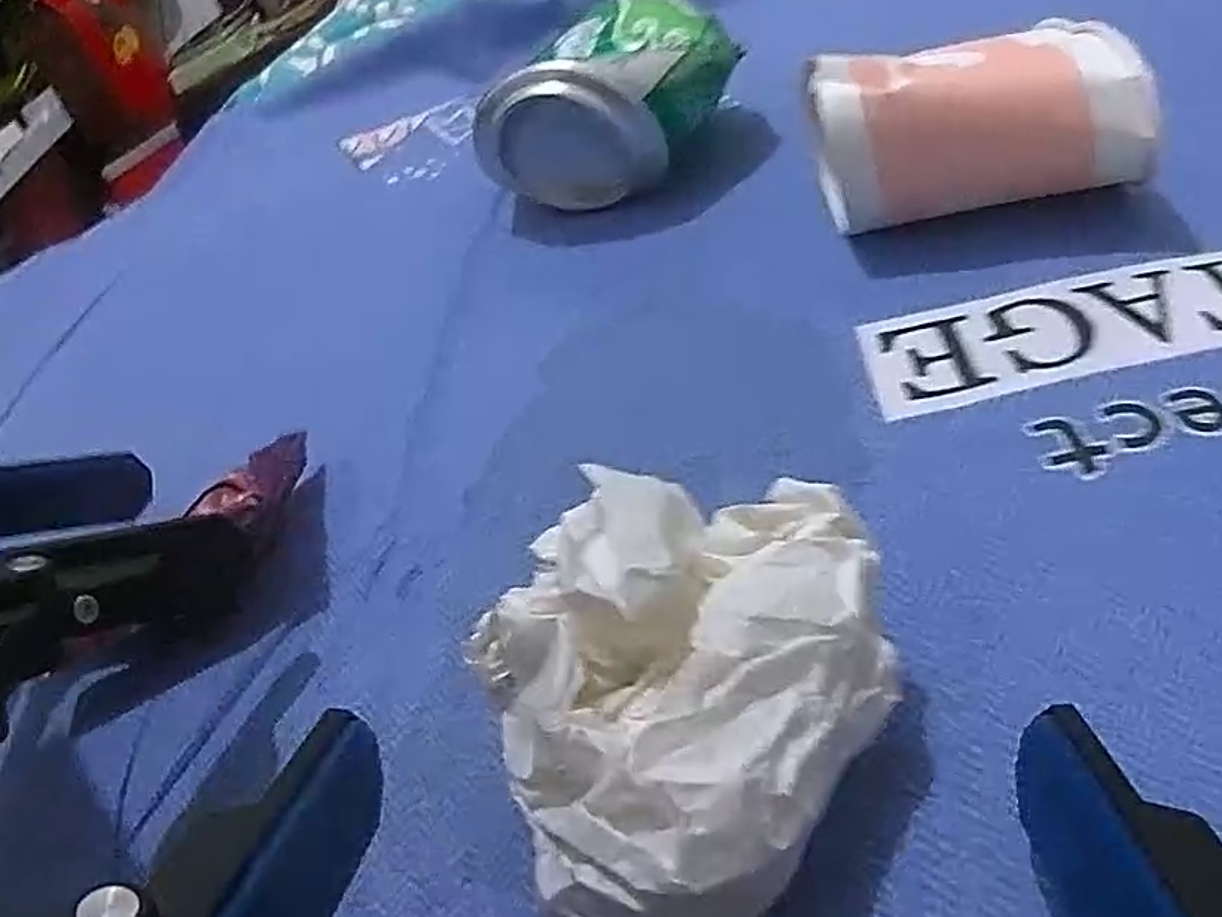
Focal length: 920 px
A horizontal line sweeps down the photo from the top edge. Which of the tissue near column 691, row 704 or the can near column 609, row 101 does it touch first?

the can

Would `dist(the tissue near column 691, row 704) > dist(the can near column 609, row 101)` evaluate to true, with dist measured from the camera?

no

